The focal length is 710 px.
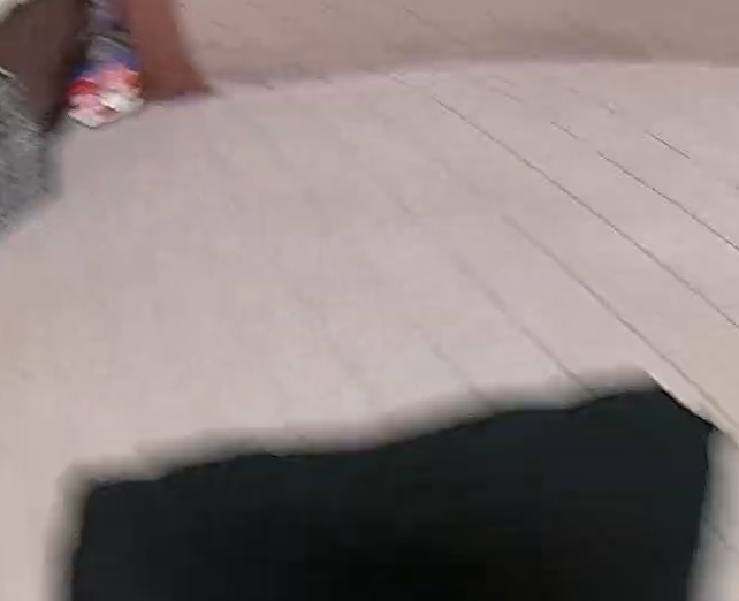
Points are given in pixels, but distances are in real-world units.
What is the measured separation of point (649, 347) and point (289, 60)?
16.20 inches

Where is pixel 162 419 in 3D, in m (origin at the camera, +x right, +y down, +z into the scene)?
(-0.107, 0.056, 0.353)

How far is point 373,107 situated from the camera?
1.738 ft

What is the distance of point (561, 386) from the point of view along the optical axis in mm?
291

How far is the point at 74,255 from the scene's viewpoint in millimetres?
511

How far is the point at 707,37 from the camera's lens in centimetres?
44.0

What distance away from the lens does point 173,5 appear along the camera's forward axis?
588 mm

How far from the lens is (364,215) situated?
0.421 metres

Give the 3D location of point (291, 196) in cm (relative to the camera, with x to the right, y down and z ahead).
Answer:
(-5.1, -7.0, 46.3)

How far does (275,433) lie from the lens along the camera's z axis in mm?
322

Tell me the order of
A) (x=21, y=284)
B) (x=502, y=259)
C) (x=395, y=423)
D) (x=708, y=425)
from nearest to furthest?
(x=708, y=425) < (x=395, y=423) < (x=502, y=259) < (x=21, y=284)

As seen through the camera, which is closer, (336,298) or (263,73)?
(336,298)

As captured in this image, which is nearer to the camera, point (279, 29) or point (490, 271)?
point (490, 271)

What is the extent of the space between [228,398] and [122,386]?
0.256 ft

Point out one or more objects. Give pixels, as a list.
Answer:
- black pants (391, 593)

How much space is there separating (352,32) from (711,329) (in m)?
0.379

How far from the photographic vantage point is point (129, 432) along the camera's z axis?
356mm

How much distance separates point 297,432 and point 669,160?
0.259 m
